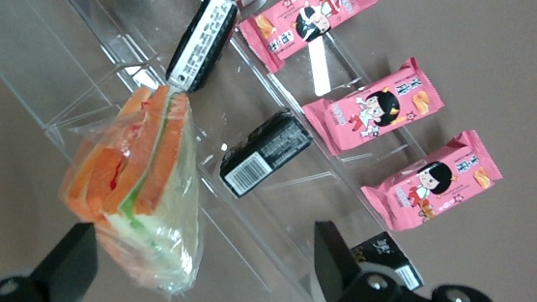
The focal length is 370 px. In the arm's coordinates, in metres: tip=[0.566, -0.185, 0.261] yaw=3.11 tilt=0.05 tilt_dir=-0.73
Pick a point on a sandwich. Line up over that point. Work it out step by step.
Sandwich: pixel (138, 184)
Going straight down, the gripper lands at: (234, 121)
Offset right in the picture: about -0.037 m
Offset up in the picture: about 0.009 m (as if seen from straight overhead; perspective puts the point's pixel below the landing spot)
Picture right, in the arm's axes = (cos(yaw), sin(yaw)) = (cos(3.11), sin(3.11)) = (-1.000, 0.032)
Picture up, in the arm's axes = (-sin(yaw), cos(yaw)) = (-0.032, -1.000)
Move = offset right * picture right + offset up * picture up = -0.037 * (-1.000, 0.032) + 0.009 * (-0.032, -1.000) = (0.037, -0.010) m
Goal = tip + move = (0.566, -0.185) + (0.037, -0.010) = (0.603, -0.195) m
Distance to move = sqrt(0.037^2 + (-0.010)^2) = 0.038 m
Already lined up (within 0.02 m)? 0.038 >= 0.02, so no
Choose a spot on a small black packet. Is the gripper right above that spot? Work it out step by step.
Small black packet: pixel (266, 152)
Going straight down, the gripper lands at: (234, 121)
Offset right in the picture: about 0.029 m
Offset up in the picture: about -0.002 m
Picture right, in the arm's axes = (cos(yaw), sin(yaw)) = (cos(3.11), sin(3.11)) = (-1.000, 0.032)
Picture up, in the arm's axes = (-sin(yaw), cos(yaw)) = (-0.032, -1.000)
Move = offset right * picture right + offset up * picture up = 0.029 * (-1.000, 0.032) + (-0.002) * (-0.032, -1.000) = (-0.029, 0.003) m
Goal = tip + move = (0.566, -0.185) + (-0.029, 0.003) = (0.537, -0.182) m
Distance to move = sqrt((-0.029)^2 + 0.003^2) = 0.029 m
Lined up (within 0.02 m)? 0.029 >= 0.02, so no
